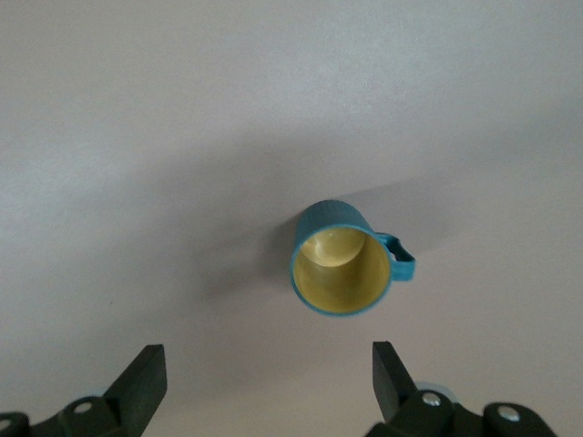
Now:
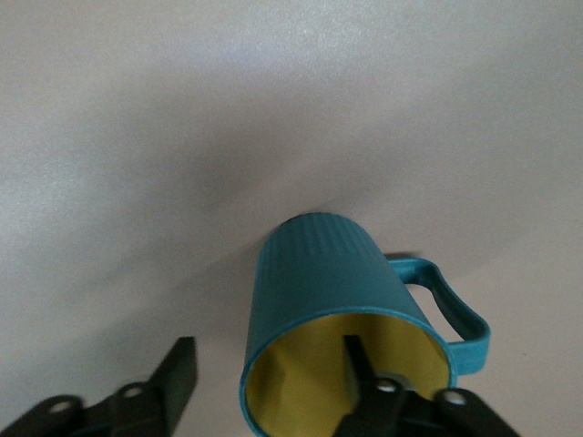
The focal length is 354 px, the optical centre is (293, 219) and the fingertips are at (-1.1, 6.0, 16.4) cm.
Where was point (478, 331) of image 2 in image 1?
[408, 259]
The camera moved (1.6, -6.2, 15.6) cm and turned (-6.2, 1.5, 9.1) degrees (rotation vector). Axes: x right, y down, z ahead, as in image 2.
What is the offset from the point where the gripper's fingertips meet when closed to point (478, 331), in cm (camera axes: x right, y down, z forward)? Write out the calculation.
Same point in image 1: (408, 259)
Lens distortion: small
With the camera's turn undone = (408, 259) rotated by (6.2, -1.5, -9.1) degrees = (399, 203)
Shift in y = 203 - 331 = -128 px
Pixels from centre = 203 - 219 = -16 px
Depth = (focal length * move down - pixels from centre * move ahead) / shift = (354 * (-6.2) - (-16) * 15.6) / (-128) = (-2194.8 - (-249.6)) / (-128) = -1945.2 / (-128) = 15.2 cm
Right of the camera = (x - centre x) * depth / focal length = (478 - 293) * 15.2 / 354 = 7.9 cm
Down from the camera = (y - centre y) * depth / focal length = (331 - 219) * 15.2 / 354 = 4.8 cm
From the fingertips = (right, down, depth) - fingertips = (7.9, 4.8, 15.2) - (-1.1, 6.0, 16.4) = (9.0, -1.2, -1.2) cm
Between the fingers? no
